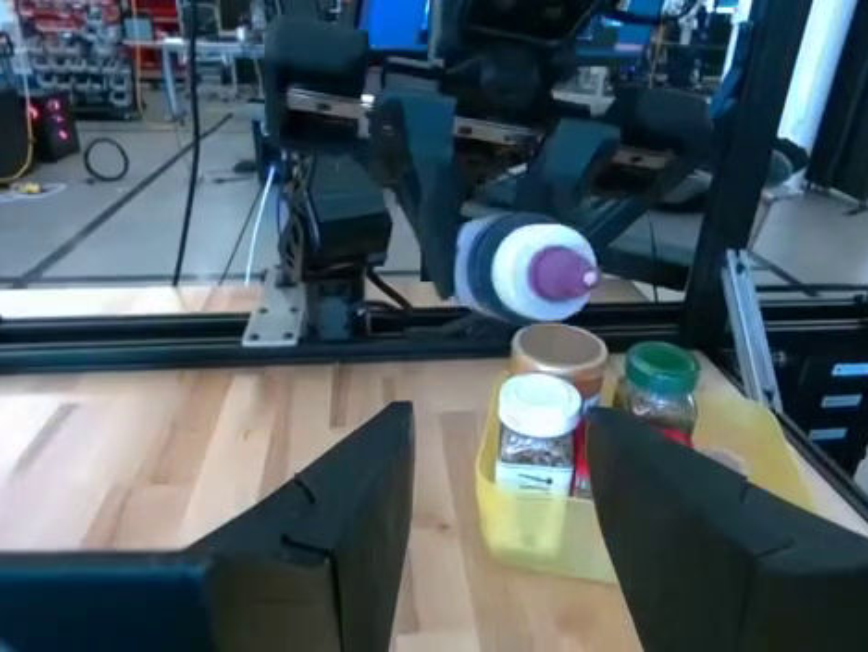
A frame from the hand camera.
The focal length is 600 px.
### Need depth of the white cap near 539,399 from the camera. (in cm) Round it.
approx. 33 centimeters

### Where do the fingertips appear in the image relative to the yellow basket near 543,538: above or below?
above

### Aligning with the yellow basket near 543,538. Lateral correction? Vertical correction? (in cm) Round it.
right by 4 centimeters, then down by 18 centimeters

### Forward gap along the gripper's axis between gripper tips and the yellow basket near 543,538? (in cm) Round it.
approx. 18 centimeters

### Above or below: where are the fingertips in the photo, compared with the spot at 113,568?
above

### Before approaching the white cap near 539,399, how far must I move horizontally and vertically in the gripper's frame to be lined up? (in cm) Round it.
right by 4 centimeters, then down by 9 centimeters

